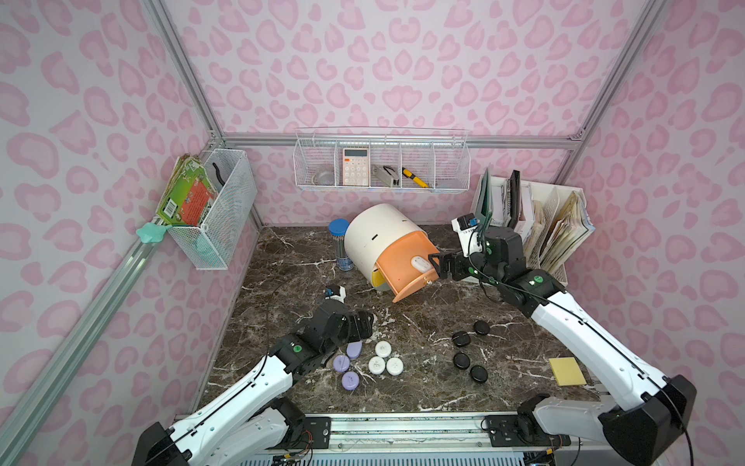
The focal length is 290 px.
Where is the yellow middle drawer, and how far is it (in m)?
(377, 279), 0.881 m
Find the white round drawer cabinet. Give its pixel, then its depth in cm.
(370, 229), 93.1 cm
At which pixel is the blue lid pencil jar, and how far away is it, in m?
(338, 227), 0.942 m
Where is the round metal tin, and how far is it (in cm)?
(323, 177), 95.9 cm
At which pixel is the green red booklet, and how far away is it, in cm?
(189, 193), 74.6 cm
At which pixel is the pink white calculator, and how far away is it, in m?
(356, 170), 0.973 m
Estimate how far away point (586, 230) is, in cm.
85.0
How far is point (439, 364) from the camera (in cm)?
86.2
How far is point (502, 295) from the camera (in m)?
0.566
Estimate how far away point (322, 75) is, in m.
0.845
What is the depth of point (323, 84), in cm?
85.9
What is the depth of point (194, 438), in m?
0.418
